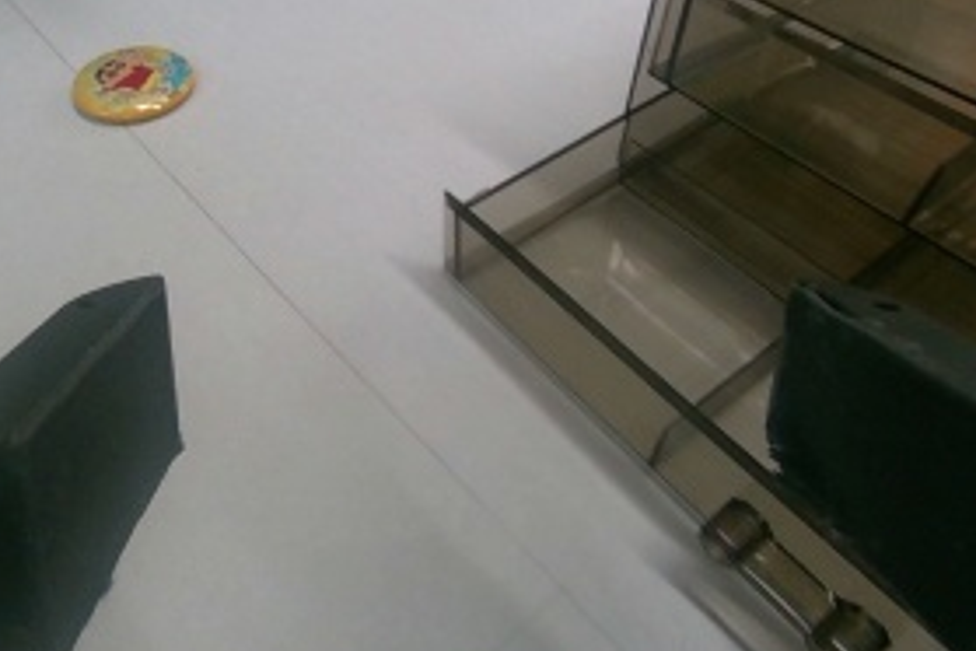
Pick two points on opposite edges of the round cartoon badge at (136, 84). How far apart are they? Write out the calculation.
Real span ~ 4.3 cm
Edges: (75, 84), (194, 84)
Apparent span = 194 - 75 = 119 px
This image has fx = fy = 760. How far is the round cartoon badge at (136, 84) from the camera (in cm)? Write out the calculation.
Distance from the camera = focal length * real span / apparent span = 760 * 4.3 / 119 = 27.5 cm
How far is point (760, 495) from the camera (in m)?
0.147
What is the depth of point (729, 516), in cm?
15.1
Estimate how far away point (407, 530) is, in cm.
17.1
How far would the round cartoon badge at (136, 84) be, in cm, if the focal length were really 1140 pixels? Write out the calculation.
Distance from the camera = focal length * real span / apparent span = 1140 * 4.3 / 119 = 41.2 cm
